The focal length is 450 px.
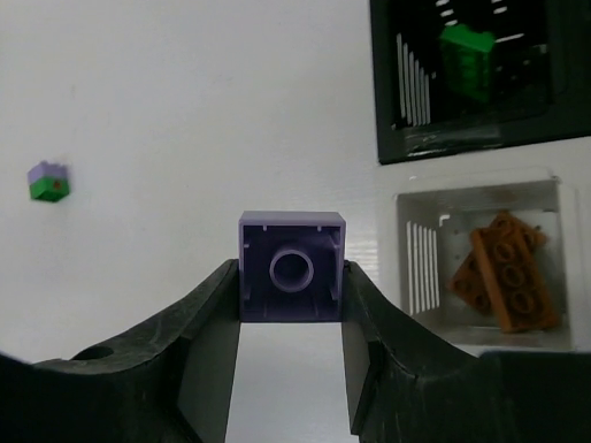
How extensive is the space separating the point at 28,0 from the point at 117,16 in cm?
21.8

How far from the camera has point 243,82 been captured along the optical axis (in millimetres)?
452

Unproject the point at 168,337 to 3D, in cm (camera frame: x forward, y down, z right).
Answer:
(8.5, 2.2, -2.4)

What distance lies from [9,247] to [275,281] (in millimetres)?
626

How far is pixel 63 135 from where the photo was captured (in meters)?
0.59

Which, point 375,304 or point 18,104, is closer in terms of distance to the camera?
point 375,304

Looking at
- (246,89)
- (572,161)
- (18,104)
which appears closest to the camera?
(572,161)

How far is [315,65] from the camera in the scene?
41.2 centimetres

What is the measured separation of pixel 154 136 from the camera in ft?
1.67

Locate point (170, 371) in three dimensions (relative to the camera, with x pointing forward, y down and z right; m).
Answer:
(0.073, 0.024, -0.020)

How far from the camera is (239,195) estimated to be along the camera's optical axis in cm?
44.1

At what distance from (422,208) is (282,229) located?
147mm

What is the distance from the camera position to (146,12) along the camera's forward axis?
53.5 centimetres

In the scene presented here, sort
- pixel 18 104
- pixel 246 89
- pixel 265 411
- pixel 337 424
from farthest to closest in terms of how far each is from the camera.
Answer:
1. pixel 18 104
2. pixel 246 89
3. pixel 265 411
4. pixel 337 424

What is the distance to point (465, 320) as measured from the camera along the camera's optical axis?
11.73 inches

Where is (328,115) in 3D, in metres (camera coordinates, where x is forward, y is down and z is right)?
(0.401, -0.094, 0.029)

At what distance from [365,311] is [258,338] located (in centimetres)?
33.3

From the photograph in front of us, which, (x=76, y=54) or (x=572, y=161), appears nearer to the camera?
(x=572, y=161)

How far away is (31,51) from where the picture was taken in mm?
650

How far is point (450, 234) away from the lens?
317mm

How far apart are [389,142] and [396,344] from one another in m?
0.17

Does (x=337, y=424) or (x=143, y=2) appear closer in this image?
(x=337, y=424)

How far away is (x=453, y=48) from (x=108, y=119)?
1.406ft
